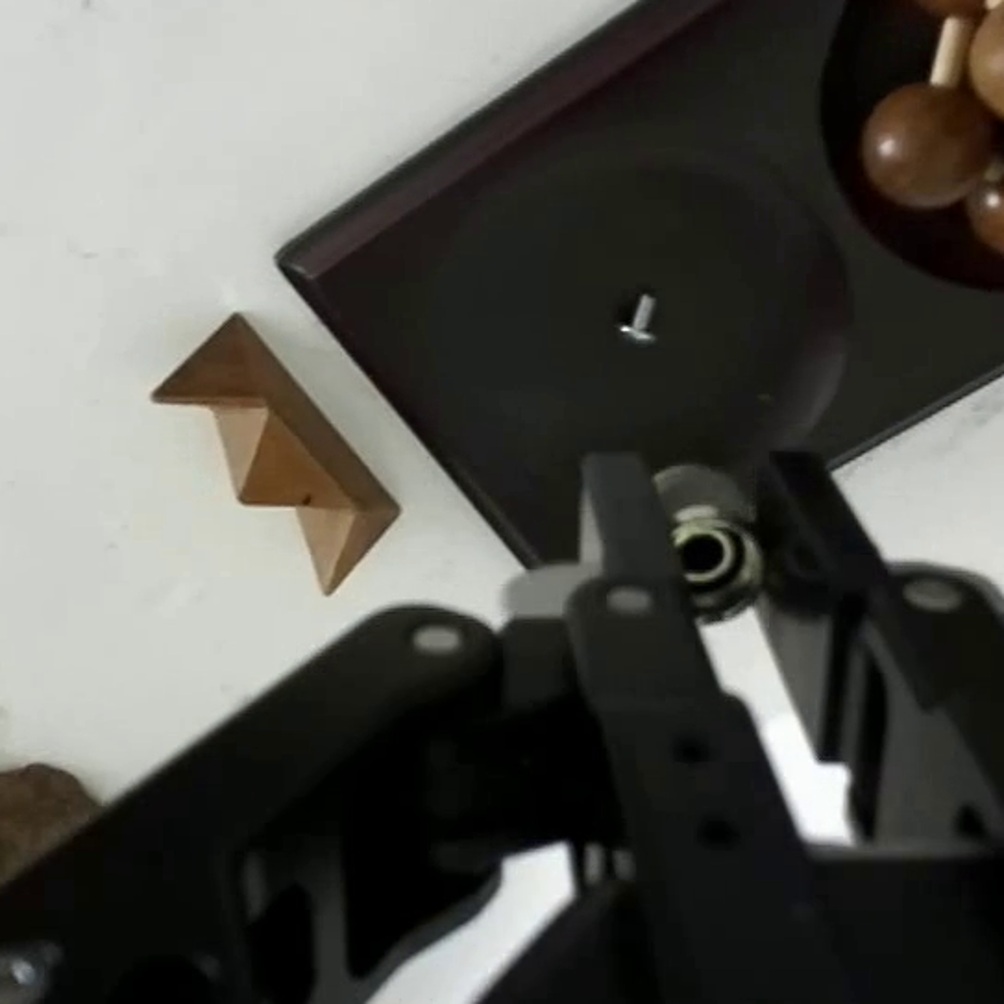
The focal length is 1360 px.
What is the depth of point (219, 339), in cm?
30.0
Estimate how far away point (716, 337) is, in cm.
29.5
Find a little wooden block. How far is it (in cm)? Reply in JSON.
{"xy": [291, 455], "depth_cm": 29.6}
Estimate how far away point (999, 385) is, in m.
0.31
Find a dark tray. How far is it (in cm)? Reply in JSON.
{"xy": [459, 383], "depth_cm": 30.0}
